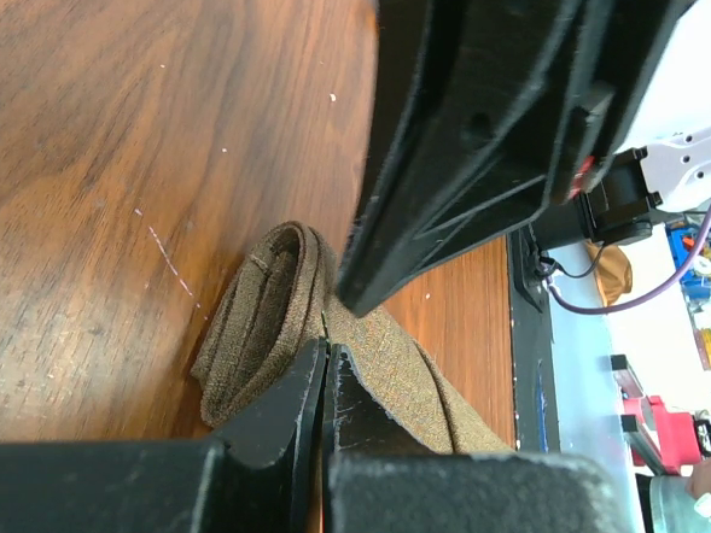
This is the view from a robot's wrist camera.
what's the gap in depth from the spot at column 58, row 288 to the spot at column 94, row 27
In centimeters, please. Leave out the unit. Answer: 2.9
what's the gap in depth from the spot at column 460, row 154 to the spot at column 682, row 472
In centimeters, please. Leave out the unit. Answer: 84.8
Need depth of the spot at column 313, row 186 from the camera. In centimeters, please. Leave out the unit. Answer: 24.1
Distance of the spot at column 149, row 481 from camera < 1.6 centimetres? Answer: no
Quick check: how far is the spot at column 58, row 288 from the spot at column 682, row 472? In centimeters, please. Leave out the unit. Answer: 121.9
